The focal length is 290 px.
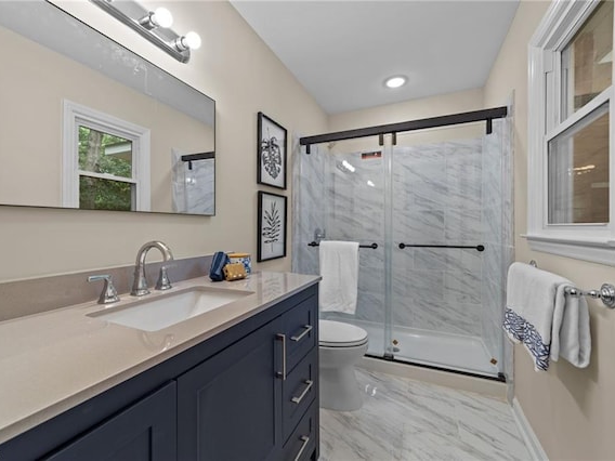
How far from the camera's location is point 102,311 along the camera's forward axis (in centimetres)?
86

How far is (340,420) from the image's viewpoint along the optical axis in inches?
67.4

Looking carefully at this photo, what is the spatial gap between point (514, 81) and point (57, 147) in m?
2.37

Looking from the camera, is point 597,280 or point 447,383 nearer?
point 597,280

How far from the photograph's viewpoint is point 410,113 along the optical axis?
116 inches

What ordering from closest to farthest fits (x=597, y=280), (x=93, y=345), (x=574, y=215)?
(x=93, y=345) < (x=597, y=280) < (x=574, y=215)

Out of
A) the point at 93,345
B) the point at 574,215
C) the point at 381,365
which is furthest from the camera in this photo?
the point at 381,365

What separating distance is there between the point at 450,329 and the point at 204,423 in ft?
8.19

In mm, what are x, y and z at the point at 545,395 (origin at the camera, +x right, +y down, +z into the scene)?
(1114, 777, 1397)

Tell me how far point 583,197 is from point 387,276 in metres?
1.55

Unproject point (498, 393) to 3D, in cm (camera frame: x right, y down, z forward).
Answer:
(125, 107, 195)

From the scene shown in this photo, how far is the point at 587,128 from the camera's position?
1.11m

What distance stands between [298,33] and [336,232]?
1.61 metres

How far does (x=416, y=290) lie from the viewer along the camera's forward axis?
8.84 feet

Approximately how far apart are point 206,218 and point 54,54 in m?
0.83

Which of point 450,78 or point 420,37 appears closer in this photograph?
point 420,37

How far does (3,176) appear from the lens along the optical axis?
76 cm

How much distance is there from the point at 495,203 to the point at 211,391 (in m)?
2.21

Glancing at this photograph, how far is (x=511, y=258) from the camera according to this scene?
1.85m

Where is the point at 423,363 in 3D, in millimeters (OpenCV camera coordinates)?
(873, 1000, 2211)

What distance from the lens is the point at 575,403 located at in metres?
1.13

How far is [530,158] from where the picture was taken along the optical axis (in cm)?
155

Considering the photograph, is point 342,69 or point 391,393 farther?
point 342,69
